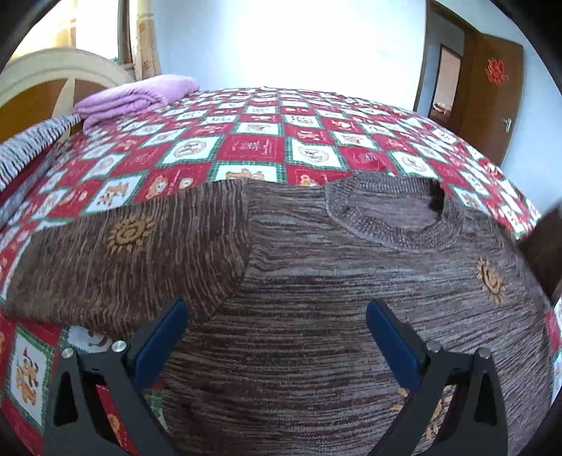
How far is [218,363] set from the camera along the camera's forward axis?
0.330 ft

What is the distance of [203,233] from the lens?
0.556 feet

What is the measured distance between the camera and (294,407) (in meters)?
0.085

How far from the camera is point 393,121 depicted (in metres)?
0.545

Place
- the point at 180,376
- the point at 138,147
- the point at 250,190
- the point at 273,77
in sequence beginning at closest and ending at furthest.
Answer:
the point at 180,376, the point at 250,190, the point at 138,147, the point at 273,77

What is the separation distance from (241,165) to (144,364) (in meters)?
0.246

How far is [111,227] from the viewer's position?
0.577 ft

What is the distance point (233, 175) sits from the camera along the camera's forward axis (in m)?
0.246

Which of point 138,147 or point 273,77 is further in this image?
point 273,77

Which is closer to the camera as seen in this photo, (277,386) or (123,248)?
(277,386)

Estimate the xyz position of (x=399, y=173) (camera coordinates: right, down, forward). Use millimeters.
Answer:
(197, -104, 285)

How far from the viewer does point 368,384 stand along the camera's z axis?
94 mm

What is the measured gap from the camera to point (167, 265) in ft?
0.483

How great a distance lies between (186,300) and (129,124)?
66.3 cm

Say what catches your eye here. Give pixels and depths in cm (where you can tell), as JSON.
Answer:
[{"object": "brown knitted sweater", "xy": [316, 280], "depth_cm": 14.4}, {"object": "folded lilac blanket", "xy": [133, 98], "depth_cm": 54.9}, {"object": "brown door", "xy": [488, 91]}, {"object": "cream headboard", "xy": [59, 73]}]

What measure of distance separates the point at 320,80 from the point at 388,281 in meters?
1.994

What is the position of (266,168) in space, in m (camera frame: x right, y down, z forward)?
(-0.010, -0.089, 0.261)

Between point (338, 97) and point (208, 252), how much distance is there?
0.975 metres
